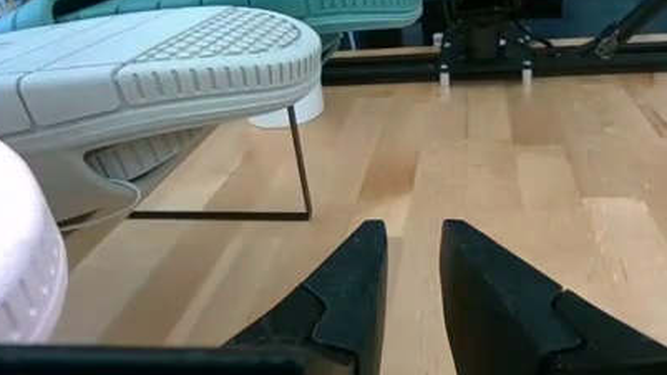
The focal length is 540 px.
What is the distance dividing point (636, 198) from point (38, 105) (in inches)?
16.82

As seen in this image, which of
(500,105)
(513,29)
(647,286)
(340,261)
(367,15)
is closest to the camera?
(340,261)

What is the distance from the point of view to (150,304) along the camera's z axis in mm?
392

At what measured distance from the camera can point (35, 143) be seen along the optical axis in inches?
6.30

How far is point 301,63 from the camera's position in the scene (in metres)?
0.189

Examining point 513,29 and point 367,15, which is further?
point 513,29

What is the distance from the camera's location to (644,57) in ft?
2.158

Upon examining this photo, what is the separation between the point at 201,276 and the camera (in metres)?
0.414

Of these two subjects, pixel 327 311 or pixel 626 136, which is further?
pixel 626 136

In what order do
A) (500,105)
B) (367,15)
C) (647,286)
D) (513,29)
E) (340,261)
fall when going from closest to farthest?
1. (340,261)
2. (367,15)
3. (647,286)
4. (500,105)
5. (513,29)

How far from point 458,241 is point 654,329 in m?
0.283

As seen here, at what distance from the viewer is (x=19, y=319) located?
83 millimetres

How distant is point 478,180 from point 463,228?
40.1 cm

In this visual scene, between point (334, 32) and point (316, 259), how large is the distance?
20.2 centimetres

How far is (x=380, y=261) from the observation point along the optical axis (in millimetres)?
85

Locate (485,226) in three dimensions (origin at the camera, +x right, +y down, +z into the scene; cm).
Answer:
(12.0, 3.1, 42.1)

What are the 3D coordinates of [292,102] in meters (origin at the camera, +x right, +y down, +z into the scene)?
(-0.014, -0.030, 0.190)

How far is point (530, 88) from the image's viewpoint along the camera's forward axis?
66.2 centimetres

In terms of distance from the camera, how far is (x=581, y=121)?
22.07 inches

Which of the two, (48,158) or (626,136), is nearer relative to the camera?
(48,158)

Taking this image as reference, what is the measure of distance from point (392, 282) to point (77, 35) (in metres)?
0.254

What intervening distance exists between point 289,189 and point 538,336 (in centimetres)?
45.7

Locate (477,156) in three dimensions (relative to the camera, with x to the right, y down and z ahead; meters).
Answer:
(0.142, -0.030, 0.523)
